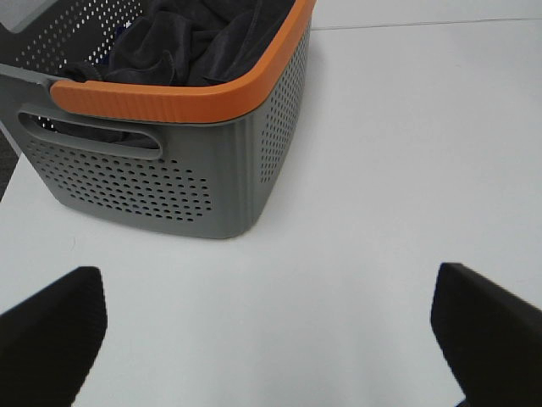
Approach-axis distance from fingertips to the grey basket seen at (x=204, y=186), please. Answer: Around 0.227m
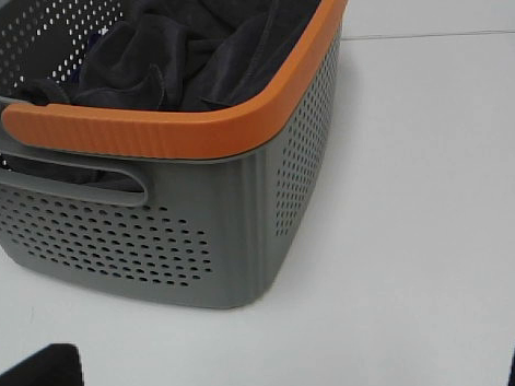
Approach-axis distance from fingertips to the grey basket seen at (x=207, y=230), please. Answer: Around 0.220m
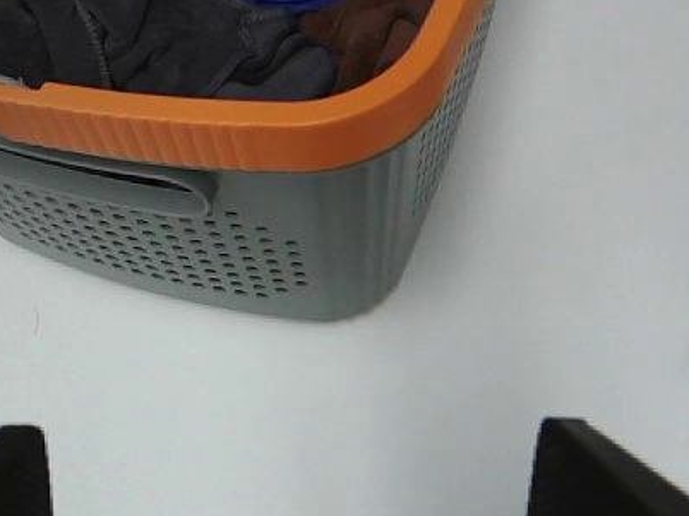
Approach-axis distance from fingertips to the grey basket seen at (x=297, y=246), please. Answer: Around 0.207m
